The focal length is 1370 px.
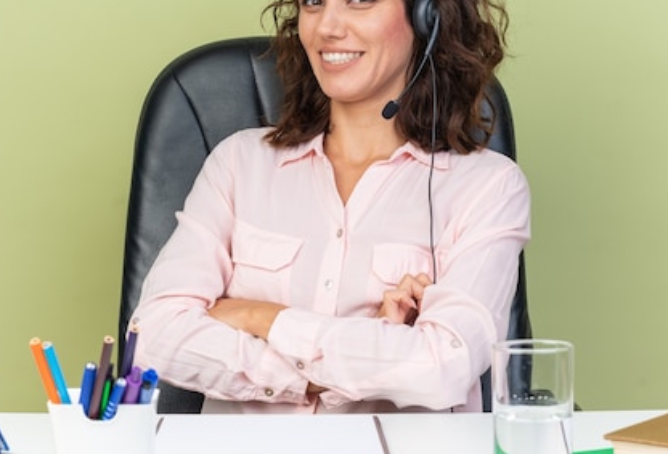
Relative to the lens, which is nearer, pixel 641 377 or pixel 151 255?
pixel 151 255

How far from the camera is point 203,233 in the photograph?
2039 millimetres

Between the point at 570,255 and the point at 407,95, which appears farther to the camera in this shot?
the point at 570,255

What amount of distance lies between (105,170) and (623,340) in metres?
1.01

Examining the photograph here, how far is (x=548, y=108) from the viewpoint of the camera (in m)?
2.53

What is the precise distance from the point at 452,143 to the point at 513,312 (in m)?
0.28

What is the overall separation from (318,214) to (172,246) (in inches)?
8.8

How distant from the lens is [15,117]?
2482mm

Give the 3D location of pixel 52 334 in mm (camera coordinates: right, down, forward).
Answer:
(-522, 199, 2547)

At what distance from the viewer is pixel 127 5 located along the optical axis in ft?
8.13

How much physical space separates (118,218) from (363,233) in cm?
67

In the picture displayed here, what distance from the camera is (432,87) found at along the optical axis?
216 centimetres

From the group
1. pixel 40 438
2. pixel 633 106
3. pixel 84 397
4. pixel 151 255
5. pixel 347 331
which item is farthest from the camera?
pixel 633 106

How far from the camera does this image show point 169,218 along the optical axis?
2.13 m

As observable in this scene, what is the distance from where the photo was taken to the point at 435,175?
6.80ft

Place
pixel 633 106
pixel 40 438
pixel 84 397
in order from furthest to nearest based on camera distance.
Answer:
pixel 633 106 > pixel 40 438 > pixel 84 397

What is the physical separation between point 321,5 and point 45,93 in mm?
644

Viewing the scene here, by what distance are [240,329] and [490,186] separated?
432mm

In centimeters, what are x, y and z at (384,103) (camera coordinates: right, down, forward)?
(8, -19, 215)

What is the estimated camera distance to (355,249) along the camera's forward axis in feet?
6.62

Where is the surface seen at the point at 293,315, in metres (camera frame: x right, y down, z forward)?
(-0.05, 0.12, 1.83)

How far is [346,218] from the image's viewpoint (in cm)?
205
